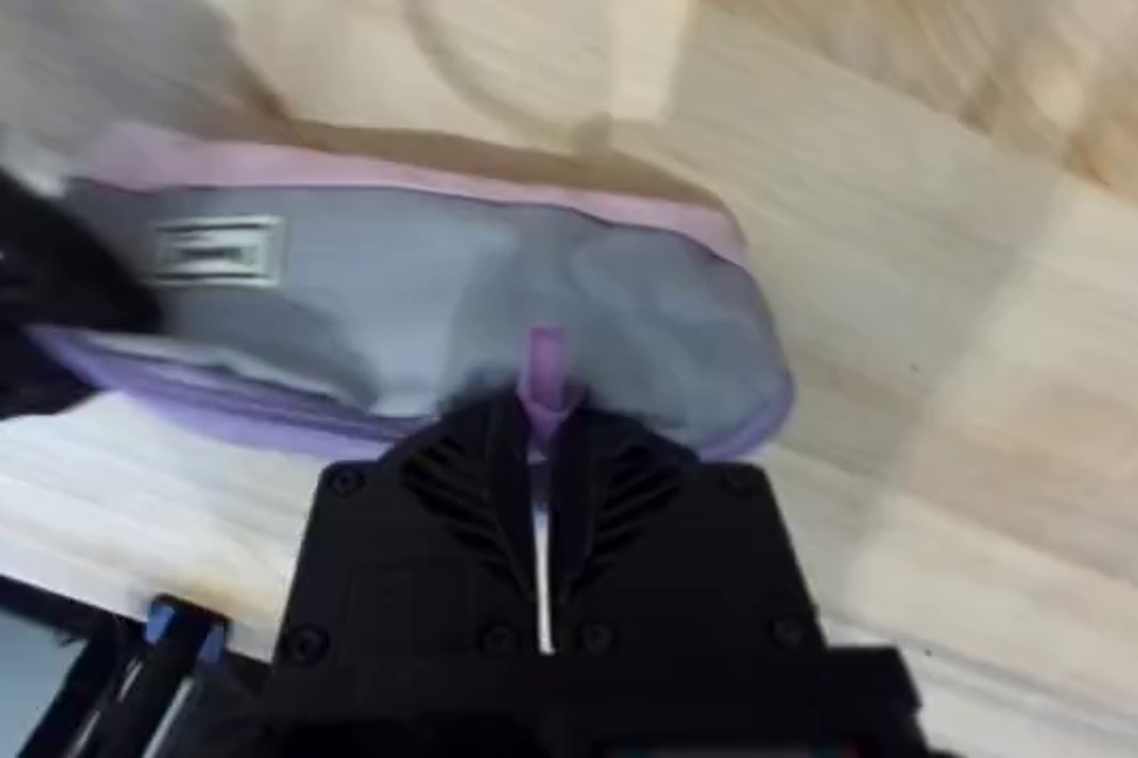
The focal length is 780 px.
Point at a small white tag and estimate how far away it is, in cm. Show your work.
Position in the image: (216, 250)
Edges: (156, 251), (280, 251)
Size in the image = 280 - 156 = 124 px
True size ≈ 3.6 cm
Depth = focal length × true size / size in the image = 780 × 3.6 / 124 = 22.6 cm
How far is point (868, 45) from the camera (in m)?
0.221
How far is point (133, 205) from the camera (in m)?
0.231
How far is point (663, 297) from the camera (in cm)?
23.1
